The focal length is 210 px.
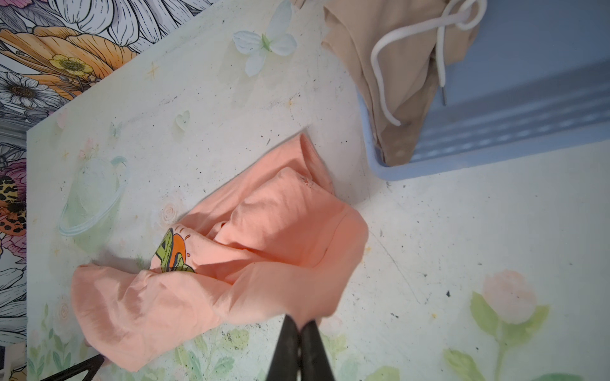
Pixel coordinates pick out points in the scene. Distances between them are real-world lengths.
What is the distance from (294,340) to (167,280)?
0.326 m

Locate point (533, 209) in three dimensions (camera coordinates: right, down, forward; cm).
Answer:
(22.2, 0.7, 20.3)

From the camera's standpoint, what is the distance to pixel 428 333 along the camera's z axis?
0.228m

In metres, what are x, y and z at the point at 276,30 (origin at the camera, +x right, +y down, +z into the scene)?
(-0.034, -0.238, 0.318)

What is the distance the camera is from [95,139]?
474 mm

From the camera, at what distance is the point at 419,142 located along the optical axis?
23.7 cm

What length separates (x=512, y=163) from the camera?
0.689 ft

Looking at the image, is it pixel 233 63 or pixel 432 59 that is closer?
pixel 432 59

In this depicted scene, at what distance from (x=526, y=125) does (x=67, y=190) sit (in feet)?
2.700

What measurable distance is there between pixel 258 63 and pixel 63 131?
558mm

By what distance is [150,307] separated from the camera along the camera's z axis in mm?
338

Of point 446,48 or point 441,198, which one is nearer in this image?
point 446,48

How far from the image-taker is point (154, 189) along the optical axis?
0.394 meters

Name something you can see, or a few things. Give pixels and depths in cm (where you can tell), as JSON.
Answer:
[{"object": "beige garment", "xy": [403, 66], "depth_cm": 19.1}, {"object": "peach T-shirt", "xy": [251, 264]}, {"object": "flowery worktop", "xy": [462, 231], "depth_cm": 22.2}, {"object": "blue basket", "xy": [528, 98], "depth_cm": 20.7}]

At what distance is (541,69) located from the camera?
0.204 meters

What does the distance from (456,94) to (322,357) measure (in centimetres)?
27.2

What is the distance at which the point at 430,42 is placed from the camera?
0.634 feet

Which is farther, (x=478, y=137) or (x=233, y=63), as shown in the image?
(x=233, y=63)
